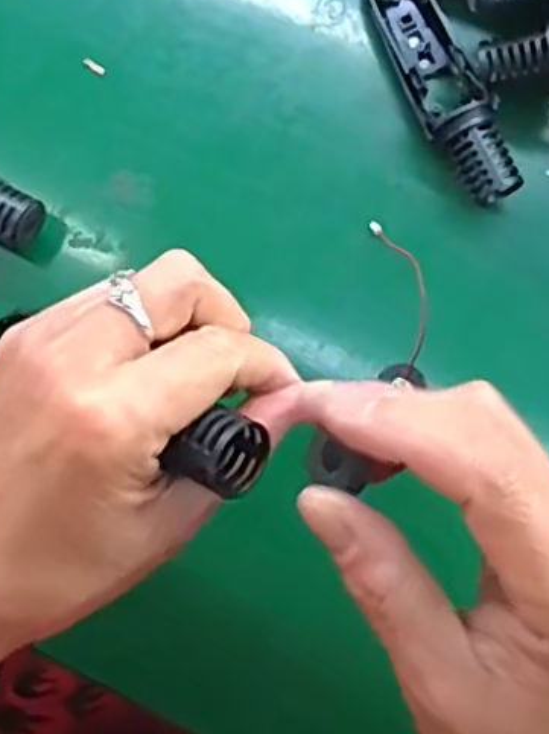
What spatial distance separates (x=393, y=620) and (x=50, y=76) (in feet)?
0.930

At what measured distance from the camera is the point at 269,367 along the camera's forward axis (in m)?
0.271

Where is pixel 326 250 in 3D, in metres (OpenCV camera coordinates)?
(0.023, -0.053, 0.374)

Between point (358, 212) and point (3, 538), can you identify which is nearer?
point (3, 538)

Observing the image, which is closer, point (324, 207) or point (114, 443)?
point (114, 443)

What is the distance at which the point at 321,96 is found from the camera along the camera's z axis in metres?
0.377

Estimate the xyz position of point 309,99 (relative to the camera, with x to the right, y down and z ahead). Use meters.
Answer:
(0.016, -0.123, 0.377)

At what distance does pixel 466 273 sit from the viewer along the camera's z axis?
37.4cm

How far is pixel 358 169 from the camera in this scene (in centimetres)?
37.4

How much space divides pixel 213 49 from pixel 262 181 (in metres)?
0.069

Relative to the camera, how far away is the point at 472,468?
0.215 metres

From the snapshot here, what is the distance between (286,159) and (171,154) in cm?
5.3

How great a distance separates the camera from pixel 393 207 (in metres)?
0.373

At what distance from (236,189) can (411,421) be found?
187mm

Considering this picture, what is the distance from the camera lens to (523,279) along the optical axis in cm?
37.4

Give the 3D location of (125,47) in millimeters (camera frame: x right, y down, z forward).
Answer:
(-70, -150, 384)

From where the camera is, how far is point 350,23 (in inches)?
14.97

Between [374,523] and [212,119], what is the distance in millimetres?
216

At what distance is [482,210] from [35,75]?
0.216 m

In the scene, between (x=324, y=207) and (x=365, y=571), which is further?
(x=324, y=207)

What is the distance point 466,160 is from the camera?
35.0 cm
